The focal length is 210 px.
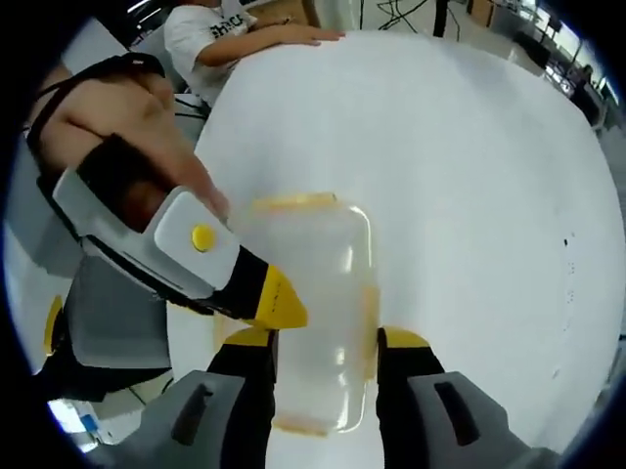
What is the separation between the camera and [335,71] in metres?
0.26

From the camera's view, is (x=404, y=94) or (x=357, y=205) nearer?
(x=357, y=205)

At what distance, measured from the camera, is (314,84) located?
0.853ft

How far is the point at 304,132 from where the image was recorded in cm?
23.9

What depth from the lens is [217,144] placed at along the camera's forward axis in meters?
0.27

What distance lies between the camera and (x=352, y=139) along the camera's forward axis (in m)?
0.22

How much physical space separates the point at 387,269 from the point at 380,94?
9.36 inches

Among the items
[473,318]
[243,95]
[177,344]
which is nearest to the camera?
[473,318]

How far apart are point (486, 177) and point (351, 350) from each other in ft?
0.82

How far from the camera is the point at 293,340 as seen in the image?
189 mm

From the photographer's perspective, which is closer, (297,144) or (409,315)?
(409,315)

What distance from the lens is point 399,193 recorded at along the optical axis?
0.20m

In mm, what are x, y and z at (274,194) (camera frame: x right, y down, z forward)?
(-52, -48, 227)

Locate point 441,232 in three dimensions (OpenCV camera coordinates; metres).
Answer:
(0.122, -0.005, 0.184)

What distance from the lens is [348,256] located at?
0.20 m

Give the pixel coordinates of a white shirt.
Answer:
(220,34)

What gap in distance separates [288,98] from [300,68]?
3.57 inches

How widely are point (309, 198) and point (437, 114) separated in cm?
21.1
